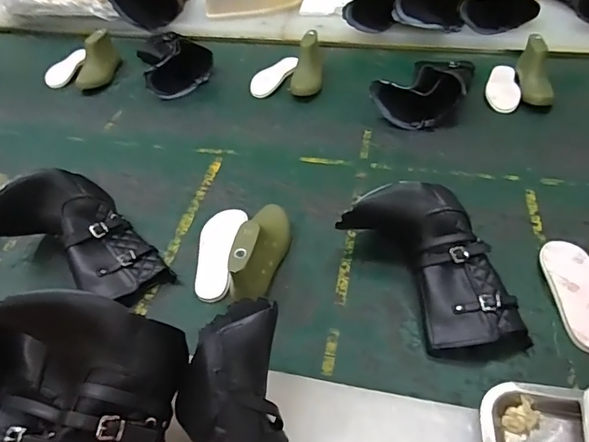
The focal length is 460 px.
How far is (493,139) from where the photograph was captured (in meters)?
0.852

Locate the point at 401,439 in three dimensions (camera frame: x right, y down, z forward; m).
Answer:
(0.103, 0.211, 0.449)

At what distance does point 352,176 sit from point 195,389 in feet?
1.610

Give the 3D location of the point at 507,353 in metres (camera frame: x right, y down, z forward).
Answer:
(0.251, 0.156, 0.547)

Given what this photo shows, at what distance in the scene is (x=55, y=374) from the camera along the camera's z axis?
1.394ft

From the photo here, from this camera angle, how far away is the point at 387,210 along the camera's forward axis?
2.001 feet

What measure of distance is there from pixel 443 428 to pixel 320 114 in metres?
0.662

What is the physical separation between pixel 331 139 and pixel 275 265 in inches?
13.03

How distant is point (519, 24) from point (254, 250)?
0.854 meters

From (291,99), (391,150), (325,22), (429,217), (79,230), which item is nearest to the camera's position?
(429,217)

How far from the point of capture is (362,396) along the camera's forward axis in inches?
18.85

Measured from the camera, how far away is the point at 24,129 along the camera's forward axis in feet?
3.081

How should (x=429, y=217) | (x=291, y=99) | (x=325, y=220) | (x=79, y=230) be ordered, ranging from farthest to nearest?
(x=291, y=99)
(x=325, y=220)
(x=79, y=230)
(x=429, y=217)

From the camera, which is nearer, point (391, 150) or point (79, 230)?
point (79, 230)

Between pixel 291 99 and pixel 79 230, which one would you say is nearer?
pixel 79 230

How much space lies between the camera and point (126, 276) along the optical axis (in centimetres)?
63.8

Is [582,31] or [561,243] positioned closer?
[561,243]

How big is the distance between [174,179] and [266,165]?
166 millimetres

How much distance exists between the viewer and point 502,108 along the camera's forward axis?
0.906 metres

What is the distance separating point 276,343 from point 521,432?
27.9 centimetres

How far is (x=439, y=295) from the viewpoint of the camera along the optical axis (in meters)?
0.571

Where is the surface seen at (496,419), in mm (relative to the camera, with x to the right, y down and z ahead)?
(194, 190, 445)

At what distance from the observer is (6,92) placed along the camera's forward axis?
3.536ft
